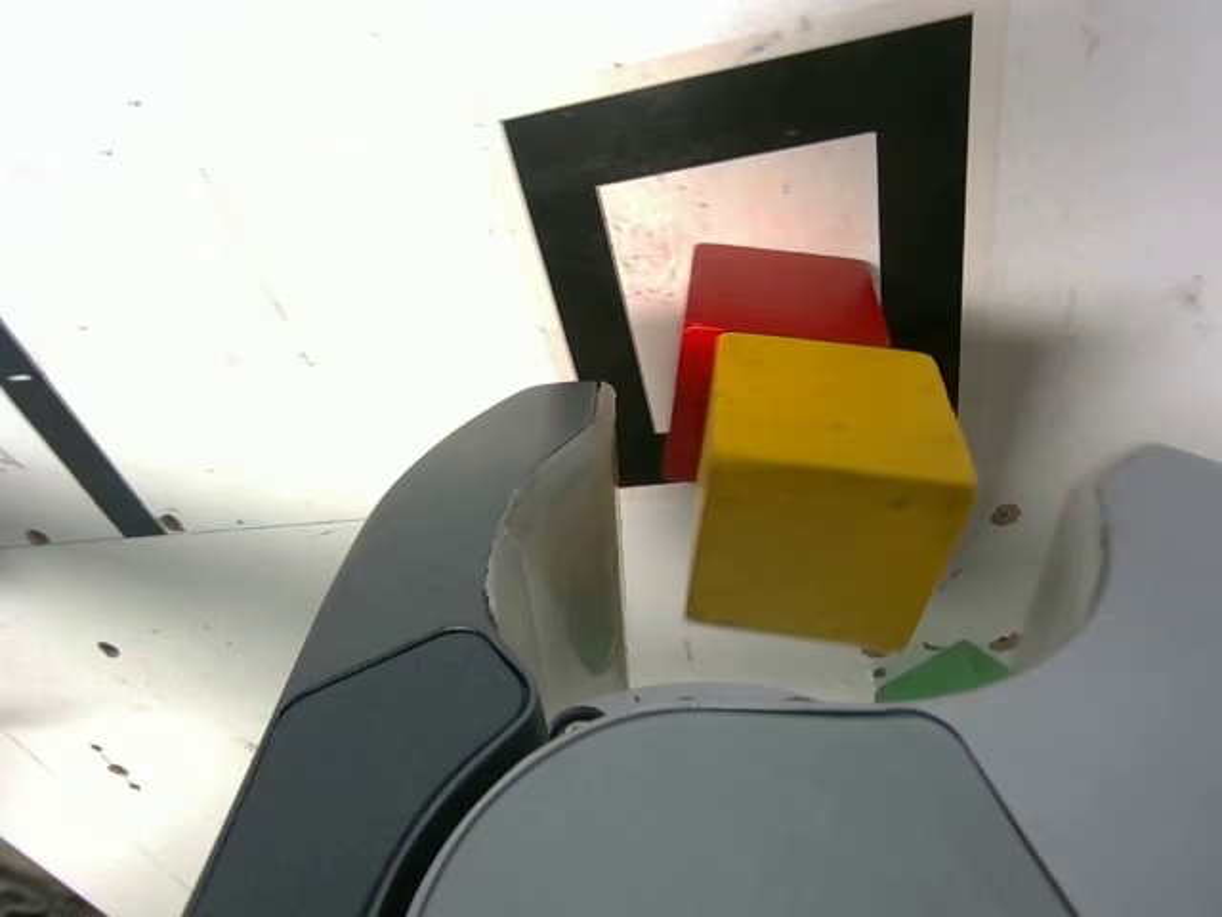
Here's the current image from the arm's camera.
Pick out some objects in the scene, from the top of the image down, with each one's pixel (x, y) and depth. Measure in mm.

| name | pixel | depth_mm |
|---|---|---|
| red cube | [797, 295] | 157 |
| yellow cube | [839, 480] | 114 |
| green block | [961, 667] | 247 |

